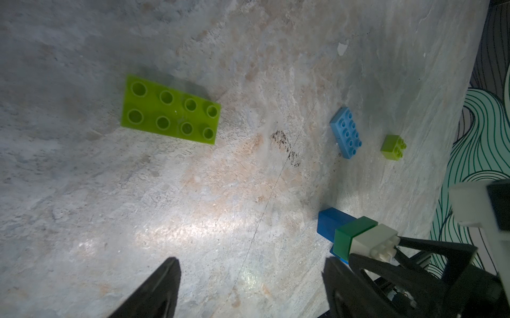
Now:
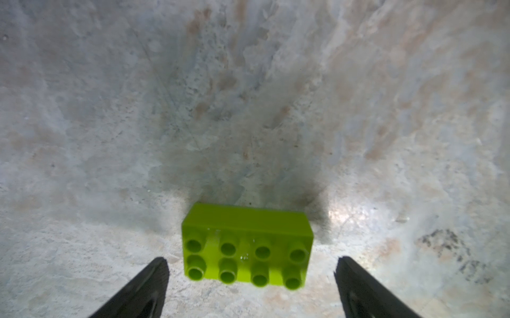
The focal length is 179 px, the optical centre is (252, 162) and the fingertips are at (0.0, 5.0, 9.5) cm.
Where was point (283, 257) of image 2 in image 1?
[203, 112]
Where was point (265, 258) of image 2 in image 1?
[192, 110]
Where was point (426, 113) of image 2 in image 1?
[269, 62]
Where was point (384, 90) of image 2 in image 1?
[252, 43]
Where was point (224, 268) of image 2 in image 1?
[162, 114]
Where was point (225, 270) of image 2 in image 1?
[162, 116]
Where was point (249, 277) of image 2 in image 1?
[178, 128]
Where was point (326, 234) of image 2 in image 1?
[226, 126]
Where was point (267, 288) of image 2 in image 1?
[184, 171]
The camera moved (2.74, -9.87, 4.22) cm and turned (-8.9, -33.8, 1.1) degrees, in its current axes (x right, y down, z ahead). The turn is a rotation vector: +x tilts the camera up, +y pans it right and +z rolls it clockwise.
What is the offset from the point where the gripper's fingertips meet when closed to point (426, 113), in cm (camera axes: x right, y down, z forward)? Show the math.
Same point in image 1: (269, 62)
Lens distortion: small, but non-square pixels can throw off triangulation
Depth by eye ≈ 8.3 cm
Right of the camera ≈ 8.1 cm
Down from the camera ≈ -2.1 cm
Offset = (right, down, depth) - fingertips = (8.1, -2.1, 8.3) - (0.0, 5.0, 9.5) = (8.1, -7.1, -1.2) cm
Would closing now pinch that exact spot? no
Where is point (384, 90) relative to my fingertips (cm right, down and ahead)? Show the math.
Same point in image 1: (252, 43)
Lens distortion: small, but non-square pixels can throw off triangulation
Depth by eye ≈ 8.1 cm
Right of the camera ≈ 6.0 cm
Down from the camera ≈ -3.1 cm
Offset = (right, down, depth) - fingertips = (6.0, -3.1, 8.1) - (0.0, 5.0, 9.5) = (6.0, -8.1, -1.4) cm
Would closing now pinch that exact spot? no
